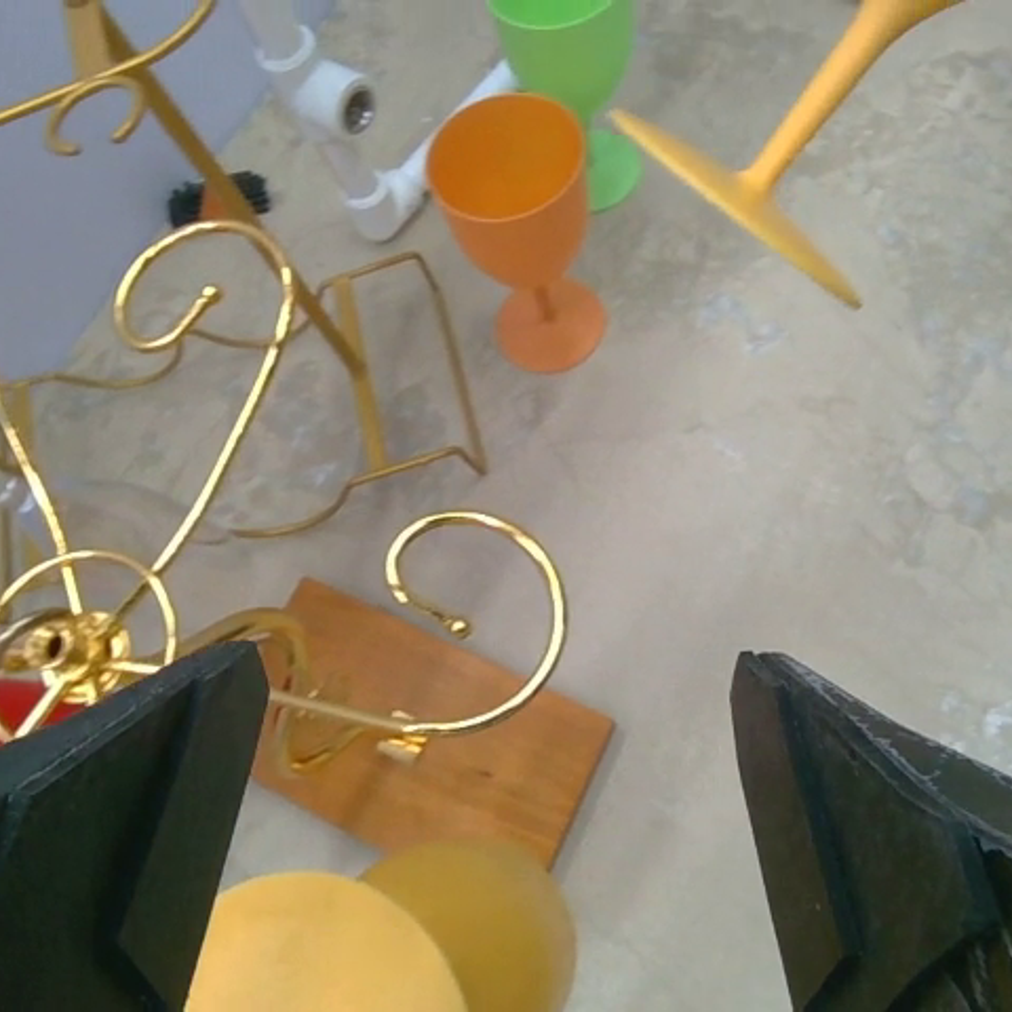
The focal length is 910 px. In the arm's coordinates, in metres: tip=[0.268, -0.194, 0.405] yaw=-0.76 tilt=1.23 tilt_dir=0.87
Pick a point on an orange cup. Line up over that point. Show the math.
Orange cup: at (504, 152)
Spot straight below the gripper: (642, 814)
Error right in the image ≈ -0.054 m
Error up in the image ≈ 0.341 m
Image right, in the arm's axes = (cos(yaw), sin(yaw)) = (cos(-0.76), sin(-0.76)) = (0.725, -0.689)
Image up, in the arm's axes = (-sin(yaw), cos(yaw)) = (0.689, 0.725)
Move = error right × image right + error up × image up = -0.054 × (0.725, -0.689) + 0.341 × (0.689, 0.725) = (0.196, 0.284) m
Target = tip + move = (0.268, -0.194) + (0.196, 0.284) = (0.464, 0.090) m
Distance to move = √(0.196² + 0.284²) = 0.345 m
Lined up to begin with (within 0.02 m)? 0.345 ≥ 0.02, so no
